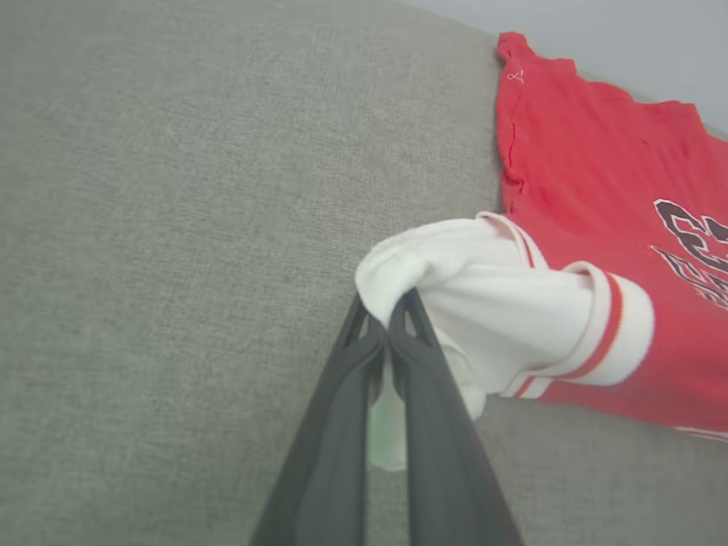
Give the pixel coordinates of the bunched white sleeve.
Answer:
[454, 288]

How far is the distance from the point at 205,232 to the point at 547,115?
26.6 cm

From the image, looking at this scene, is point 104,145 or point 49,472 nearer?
point 49,472

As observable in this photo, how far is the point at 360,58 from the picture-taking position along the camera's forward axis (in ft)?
0.915

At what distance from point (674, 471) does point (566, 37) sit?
21.60 inches

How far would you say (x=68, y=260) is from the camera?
175 millimetres

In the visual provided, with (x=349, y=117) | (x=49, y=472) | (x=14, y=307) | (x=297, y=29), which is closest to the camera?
(x=49, y=472)

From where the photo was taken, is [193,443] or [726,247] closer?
[193,443]

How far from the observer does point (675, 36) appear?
446mm

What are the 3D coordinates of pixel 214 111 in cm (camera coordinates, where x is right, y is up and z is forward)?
(-8.8, 9.5, 22.6)

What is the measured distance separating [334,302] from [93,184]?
0.431ft

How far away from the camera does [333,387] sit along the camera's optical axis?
0.071 meters

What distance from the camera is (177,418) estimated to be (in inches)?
6.13

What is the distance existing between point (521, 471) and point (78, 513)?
0.584 feet

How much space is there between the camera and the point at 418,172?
0.755 ft

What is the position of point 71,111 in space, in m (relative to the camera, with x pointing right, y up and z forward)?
(-0.159, 0.089, 0.212)

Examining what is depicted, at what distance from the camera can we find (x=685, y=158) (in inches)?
11.57

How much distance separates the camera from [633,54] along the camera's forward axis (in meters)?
0.480
